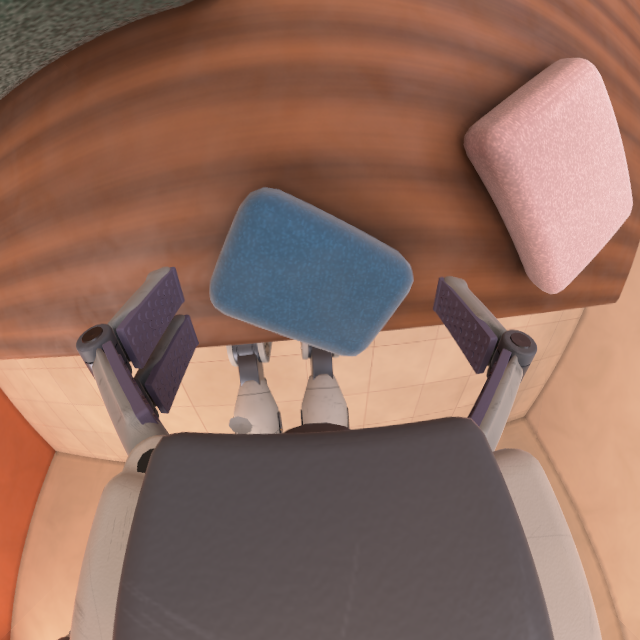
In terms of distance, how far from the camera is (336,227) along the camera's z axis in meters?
0.164

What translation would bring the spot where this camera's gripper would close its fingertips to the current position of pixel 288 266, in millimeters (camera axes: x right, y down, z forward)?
(-14, -21, 33)

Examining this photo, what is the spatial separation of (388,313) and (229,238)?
114 millimetres

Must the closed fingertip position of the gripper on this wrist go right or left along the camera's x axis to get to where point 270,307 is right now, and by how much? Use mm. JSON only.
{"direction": "left", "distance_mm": 27}

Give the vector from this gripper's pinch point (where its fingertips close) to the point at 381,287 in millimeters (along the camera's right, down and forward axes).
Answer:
(43, -11, 48)

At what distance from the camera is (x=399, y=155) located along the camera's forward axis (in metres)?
0.173

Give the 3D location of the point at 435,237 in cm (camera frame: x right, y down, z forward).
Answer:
(9.2, -6.5, 21.1)

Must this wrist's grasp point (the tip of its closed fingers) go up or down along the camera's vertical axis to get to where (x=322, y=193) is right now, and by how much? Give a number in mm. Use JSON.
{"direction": "up", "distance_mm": 76}

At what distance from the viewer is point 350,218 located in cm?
19.7

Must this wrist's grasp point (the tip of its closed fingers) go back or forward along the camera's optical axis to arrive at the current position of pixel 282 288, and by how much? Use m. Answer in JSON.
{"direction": "forward", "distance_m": 0.041}

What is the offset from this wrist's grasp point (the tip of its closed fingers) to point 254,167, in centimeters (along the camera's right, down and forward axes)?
(-3.9, -9.0, 3.7)

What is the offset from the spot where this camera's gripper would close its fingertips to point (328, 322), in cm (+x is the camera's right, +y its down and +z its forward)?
(1.0, 1.1, 5.9)

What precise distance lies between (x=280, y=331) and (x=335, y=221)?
81 millimetres

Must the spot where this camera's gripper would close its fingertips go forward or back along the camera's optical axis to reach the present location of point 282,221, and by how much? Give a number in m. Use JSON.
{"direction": "forward", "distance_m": 0.019}

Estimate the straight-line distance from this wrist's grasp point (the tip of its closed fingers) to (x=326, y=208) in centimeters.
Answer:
9.0

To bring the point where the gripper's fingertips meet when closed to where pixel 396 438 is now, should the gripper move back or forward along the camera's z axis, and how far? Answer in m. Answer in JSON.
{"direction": "back", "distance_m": 0.110}

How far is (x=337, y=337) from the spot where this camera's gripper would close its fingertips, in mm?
72

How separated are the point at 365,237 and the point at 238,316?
0.314 feet

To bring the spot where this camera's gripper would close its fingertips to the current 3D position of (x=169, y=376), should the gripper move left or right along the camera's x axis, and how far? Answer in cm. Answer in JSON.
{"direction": "left", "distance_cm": 5.8}

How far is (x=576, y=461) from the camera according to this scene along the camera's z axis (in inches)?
49.94
